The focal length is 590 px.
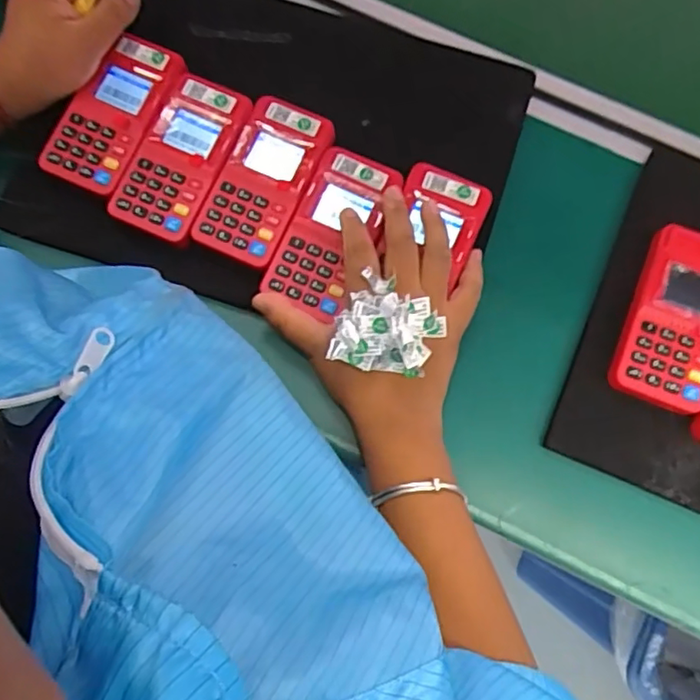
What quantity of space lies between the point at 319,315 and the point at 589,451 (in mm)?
205

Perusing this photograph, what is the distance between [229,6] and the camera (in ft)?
1.580

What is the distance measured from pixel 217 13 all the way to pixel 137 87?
10.0cm

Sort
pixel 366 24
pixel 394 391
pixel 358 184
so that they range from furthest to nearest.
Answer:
pixel 366 24 > pixel 358 184 > pixel 394 391

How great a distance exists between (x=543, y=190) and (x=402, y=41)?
0.547 ft

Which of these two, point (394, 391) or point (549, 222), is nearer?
point (394, 391)

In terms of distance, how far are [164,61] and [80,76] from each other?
60 mm

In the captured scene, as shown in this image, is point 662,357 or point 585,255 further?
point 585,255

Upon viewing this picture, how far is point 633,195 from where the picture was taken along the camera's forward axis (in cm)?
44.0

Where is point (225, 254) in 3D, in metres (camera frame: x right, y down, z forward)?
(-0.087, -0.067, 0.412)

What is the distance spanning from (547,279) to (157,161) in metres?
0.294

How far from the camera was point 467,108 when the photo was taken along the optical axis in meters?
0.496

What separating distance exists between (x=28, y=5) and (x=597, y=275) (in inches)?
17.17

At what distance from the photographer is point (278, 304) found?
1.278ft

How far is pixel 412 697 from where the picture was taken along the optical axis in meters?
0.217

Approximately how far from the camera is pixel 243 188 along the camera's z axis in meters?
0.417

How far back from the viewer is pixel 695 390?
38.9 centimetres

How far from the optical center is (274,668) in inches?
7.77

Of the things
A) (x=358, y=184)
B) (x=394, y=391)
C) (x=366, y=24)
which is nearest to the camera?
(x=394, y=391)

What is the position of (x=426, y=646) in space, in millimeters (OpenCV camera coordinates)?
(30, 117, 233)

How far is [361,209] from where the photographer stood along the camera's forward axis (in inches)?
16.26

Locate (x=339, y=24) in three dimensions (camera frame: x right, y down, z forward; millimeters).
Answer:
(-8, -254, 461)
